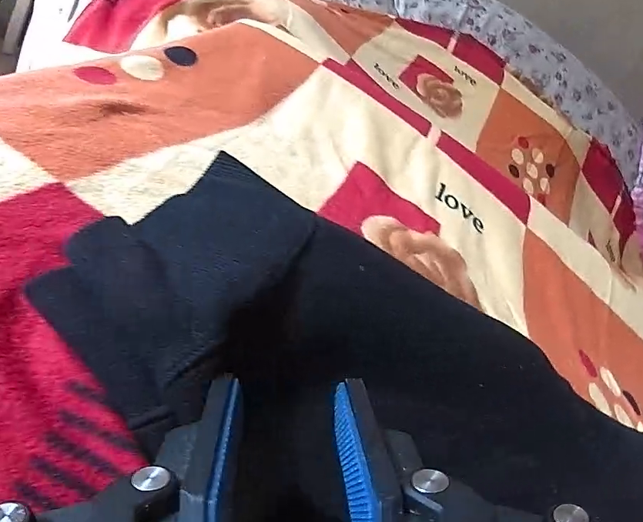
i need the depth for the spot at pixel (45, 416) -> 3.9 inches
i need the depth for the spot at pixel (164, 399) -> 4.4 inches
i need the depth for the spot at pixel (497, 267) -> 15.0 inches
